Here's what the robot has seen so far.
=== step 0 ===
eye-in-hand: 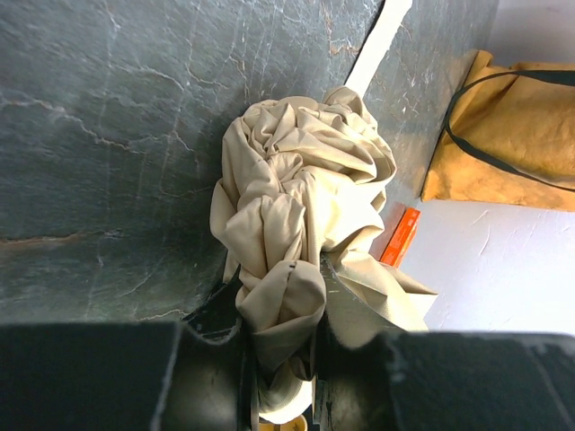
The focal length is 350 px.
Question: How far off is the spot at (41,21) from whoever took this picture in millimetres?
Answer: Approximately 62 mm.

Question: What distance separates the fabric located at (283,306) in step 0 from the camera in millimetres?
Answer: Approximately 88 mm.

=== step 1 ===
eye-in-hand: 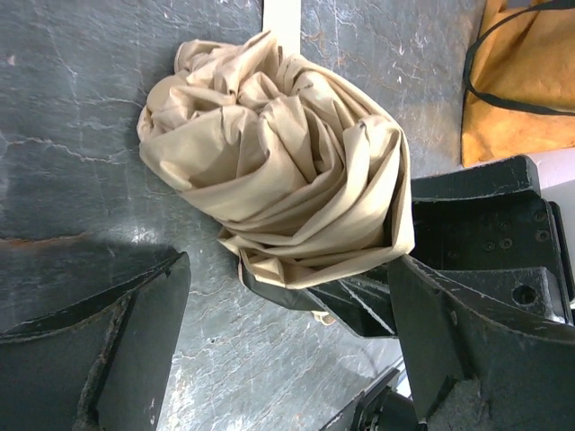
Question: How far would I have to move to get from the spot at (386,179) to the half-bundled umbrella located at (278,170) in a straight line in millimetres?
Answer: Approximately 33 mm.

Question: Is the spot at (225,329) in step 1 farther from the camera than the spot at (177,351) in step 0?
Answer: Yes.

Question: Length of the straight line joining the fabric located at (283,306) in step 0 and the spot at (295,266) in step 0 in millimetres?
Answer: Approximately 12 mm.

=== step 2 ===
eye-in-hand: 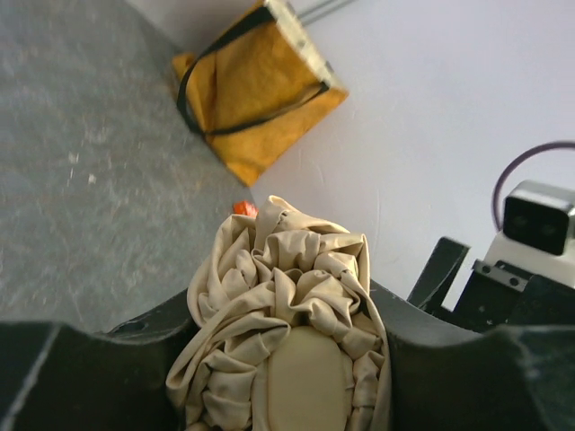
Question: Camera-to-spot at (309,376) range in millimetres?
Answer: Approximately 77 mm.

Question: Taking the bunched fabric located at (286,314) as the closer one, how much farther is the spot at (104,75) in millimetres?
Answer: Approximately 347 mm.

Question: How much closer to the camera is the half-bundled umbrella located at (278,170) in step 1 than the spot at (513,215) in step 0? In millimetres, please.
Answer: 642 mm.

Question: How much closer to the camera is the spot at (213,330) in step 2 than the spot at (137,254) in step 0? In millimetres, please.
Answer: 27 mm.

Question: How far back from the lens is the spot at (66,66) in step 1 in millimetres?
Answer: Approximately 99 mm.

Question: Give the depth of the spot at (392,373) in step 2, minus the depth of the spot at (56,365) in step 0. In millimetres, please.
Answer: 38 mm.

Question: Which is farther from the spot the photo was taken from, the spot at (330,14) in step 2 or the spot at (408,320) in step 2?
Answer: The spot at (330,14) in step 2.

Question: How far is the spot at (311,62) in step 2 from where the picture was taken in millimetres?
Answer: Approximately 791 mm.

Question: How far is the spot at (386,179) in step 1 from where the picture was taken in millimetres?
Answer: Approximately 108 mm.

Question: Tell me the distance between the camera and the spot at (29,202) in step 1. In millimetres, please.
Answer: Approximately 99 mm.

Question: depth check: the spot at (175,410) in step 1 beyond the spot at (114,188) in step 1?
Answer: Yes.

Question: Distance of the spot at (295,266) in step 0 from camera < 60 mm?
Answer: No.

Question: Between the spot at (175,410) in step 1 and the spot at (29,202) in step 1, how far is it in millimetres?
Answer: Approximately 122 mm.

